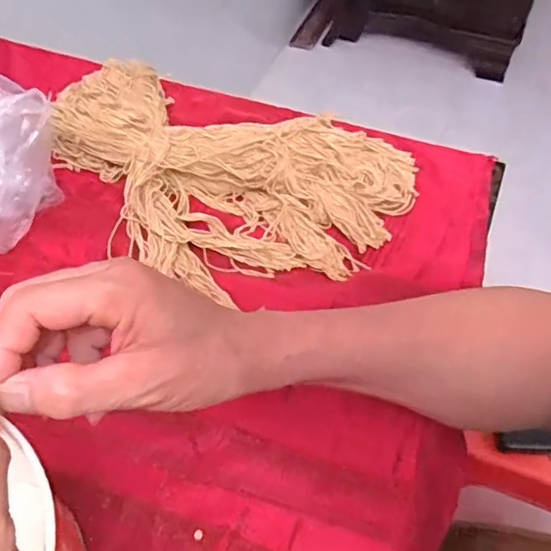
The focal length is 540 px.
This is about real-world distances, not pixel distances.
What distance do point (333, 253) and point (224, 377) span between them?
22.7cm

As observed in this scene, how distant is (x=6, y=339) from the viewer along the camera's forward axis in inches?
10.11

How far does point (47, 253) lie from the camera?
0.511 meters

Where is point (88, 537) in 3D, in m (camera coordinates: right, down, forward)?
(-0.123, 0.172, 0.358)

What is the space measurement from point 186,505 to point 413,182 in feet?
1.178

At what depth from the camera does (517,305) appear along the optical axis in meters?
0.369

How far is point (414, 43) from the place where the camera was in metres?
2.027

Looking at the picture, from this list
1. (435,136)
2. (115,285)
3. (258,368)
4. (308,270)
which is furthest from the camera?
(435,136)

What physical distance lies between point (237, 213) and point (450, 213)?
206mm

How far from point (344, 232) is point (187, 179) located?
0.164 metres

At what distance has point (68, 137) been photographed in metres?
0.562

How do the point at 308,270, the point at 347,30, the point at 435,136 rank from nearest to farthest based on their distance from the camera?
the point at 308,270 < the point at 347,30 < the point at 435,136

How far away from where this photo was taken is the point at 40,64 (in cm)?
74.2

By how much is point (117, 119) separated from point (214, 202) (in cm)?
12.9

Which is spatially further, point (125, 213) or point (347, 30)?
point (347, 30)

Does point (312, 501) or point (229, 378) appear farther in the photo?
point (312, 501)

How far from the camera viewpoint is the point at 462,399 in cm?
36.1

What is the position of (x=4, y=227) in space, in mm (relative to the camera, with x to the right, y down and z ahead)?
(-249, -44, 498)

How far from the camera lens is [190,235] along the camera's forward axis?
0.499 meters

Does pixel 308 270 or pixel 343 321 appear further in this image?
pixel 308 270

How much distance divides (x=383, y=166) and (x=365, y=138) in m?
0.037

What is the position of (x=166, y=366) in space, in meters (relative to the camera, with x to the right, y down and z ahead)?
(-0.056, 0.046, 0.276)

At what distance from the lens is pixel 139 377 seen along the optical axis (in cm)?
27.0
